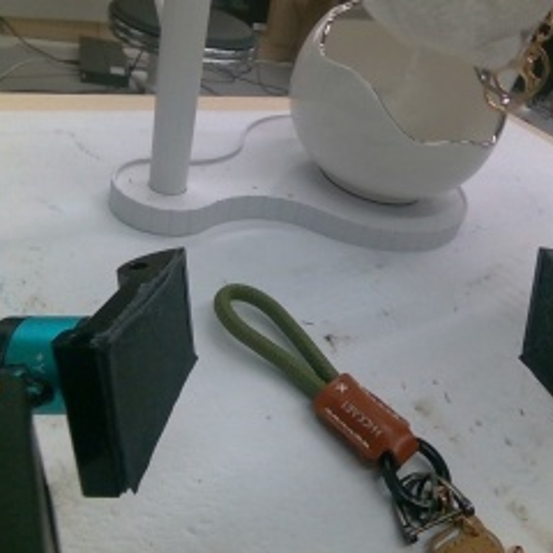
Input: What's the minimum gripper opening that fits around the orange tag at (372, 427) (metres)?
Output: I'd say 0.019 metres.
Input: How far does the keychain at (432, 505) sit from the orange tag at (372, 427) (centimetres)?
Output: Around 3.2 centimetres.
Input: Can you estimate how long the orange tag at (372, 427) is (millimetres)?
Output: It's about 39 millimetres long.
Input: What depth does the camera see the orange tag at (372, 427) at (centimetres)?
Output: Looks like 18.0 centimetres.
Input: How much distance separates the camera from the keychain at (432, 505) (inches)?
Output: It's 6.6 inches away.
